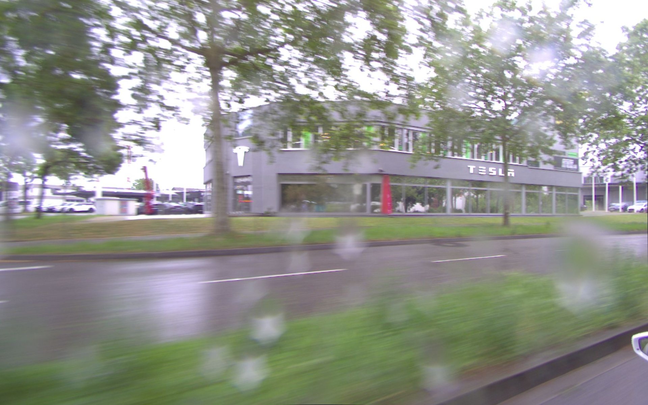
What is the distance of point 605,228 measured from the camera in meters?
19.3

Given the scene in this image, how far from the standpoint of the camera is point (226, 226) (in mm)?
11285

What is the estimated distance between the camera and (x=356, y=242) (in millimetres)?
11564

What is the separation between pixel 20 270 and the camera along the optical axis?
6557mm

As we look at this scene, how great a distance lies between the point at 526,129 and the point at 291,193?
24.7 meters

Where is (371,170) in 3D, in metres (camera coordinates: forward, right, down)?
(24.85, 3.39, -2.45)

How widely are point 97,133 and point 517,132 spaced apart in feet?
72.2

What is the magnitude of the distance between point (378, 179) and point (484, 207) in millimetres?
12180

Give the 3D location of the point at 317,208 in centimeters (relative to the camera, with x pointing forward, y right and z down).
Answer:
(2528, -66, 23)

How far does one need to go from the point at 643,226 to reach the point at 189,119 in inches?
1070

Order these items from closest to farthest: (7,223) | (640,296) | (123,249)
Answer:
(640,296), (123,249), (7,223)

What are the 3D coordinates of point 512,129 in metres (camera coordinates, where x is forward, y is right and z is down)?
(19.96, 11.15, -4.37)

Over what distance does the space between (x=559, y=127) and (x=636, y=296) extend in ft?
46.6

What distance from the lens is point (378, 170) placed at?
25.1 meters

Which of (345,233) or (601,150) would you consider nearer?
(345,233)

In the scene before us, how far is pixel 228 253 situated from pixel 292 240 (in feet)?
7.27

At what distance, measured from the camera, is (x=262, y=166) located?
2594 centimetres

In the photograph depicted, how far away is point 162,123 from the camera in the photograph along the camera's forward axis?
14.4m

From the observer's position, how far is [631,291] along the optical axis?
417cm

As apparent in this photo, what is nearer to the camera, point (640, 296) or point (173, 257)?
point (640, 296)

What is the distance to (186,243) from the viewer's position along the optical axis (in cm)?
929

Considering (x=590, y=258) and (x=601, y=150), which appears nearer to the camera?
(x=590, y=258)

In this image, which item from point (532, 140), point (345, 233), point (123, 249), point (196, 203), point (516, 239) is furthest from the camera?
point (196, 203)
